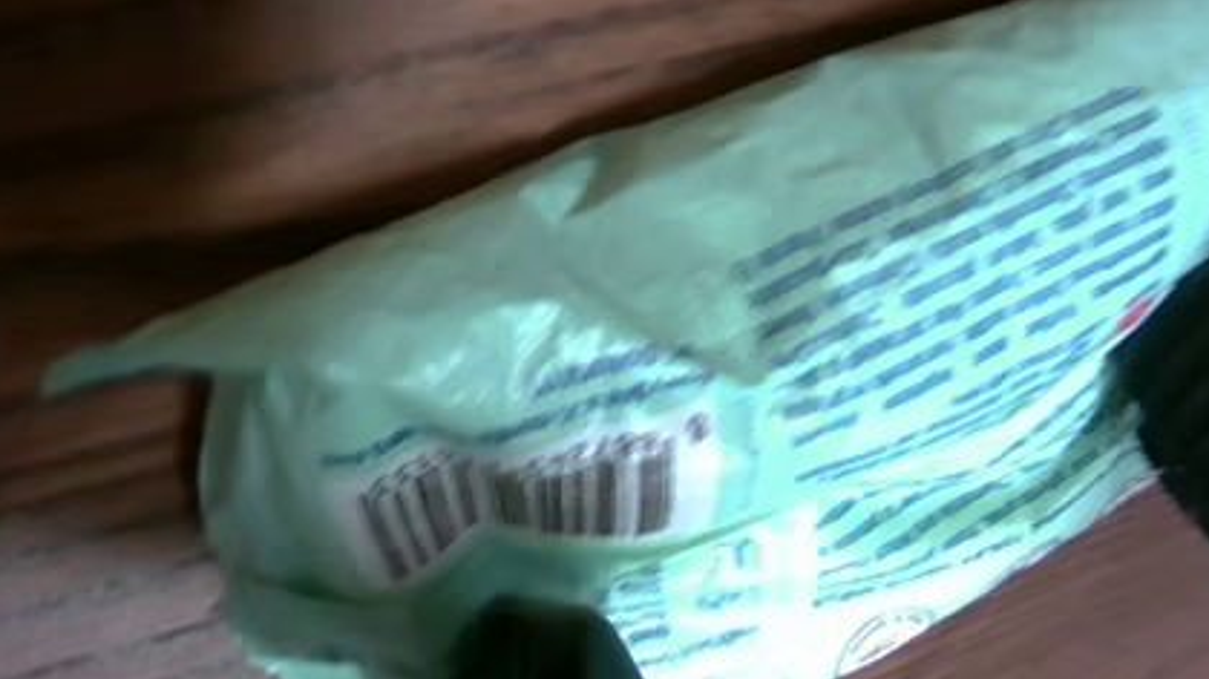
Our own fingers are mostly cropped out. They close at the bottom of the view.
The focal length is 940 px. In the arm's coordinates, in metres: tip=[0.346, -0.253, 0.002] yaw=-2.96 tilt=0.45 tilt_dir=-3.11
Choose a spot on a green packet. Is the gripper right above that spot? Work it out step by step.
Green packet: at (692, 386)
Going straight down, the gripper lands at: (486, 578)
Gap right in the picture ≈ 0.008 m
Gap up in the picture ≈ 0.038 m
Picture right, in the arm's axes = (cos(yaw), sin(yaw)) = (cos(-2.96), sin(-2.96)) = (-0.984, -0.181)
Picture up, in the arm's axes = (-sin(yaw), cos(yaw)) = (0.181, -0.984)
Move = gap right × picture right + gap up × picture up = 0.008 × (-0.984, -0.181) + 0.038 × (0.181, -0.984) = (-0.001, -0.039) m
New position = tip + move = (0.346, -0.253) + (-0.001, -0.039) = (0.345, -0.292) m
Distance to move = √((-0.001)² + (-0.039)²) = 0.039 m
Lined up (within 0.02 m)? 0.039 ≥ 0.02, so no
